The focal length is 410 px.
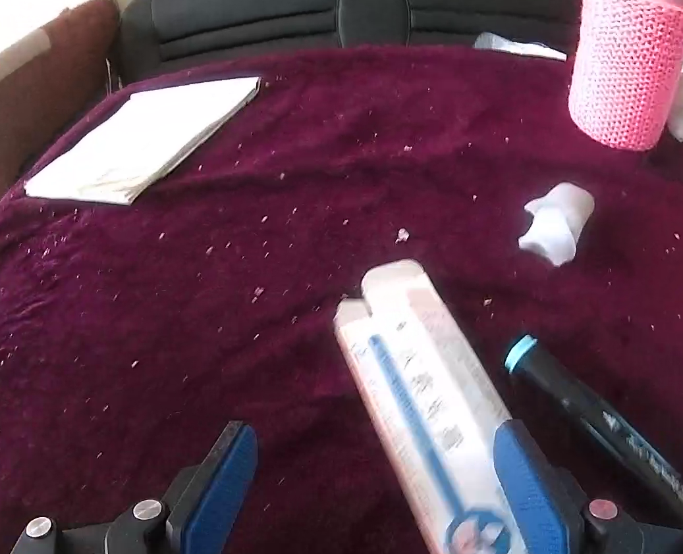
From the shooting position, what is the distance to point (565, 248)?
165mm

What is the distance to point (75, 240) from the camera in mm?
239

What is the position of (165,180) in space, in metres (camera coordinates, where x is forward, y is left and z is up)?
(0.261, 0.124, 0.070)

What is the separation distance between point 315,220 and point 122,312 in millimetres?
111

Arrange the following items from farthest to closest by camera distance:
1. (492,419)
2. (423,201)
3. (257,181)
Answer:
(257,181) > (423,201) > (492,419)

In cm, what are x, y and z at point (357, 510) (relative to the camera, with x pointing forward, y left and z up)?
(11.5, -0.4, -7.5)

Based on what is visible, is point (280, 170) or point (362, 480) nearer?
point (362, 480)

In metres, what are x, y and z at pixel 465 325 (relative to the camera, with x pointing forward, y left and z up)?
(0.155, -0.049, -0.019)

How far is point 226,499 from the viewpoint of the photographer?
0.086m

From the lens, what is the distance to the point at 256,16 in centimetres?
103.6

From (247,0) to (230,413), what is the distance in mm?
1287

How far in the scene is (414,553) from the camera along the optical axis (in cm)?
10.3

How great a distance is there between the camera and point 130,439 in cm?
14.1

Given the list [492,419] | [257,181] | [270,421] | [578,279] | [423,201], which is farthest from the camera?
[257,181]

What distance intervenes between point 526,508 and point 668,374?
0.108 meters

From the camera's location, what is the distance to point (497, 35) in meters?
0.938

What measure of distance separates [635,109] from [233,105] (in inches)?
12.10

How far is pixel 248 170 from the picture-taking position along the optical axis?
249 millimetres

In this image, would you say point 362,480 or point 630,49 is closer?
point 362,480

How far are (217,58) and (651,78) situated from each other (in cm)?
124.1

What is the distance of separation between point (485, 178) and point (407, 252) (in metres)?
0.074

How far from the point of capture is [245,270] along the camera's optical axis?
192 mm

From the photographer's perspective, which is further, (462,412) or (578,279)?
(578,279)
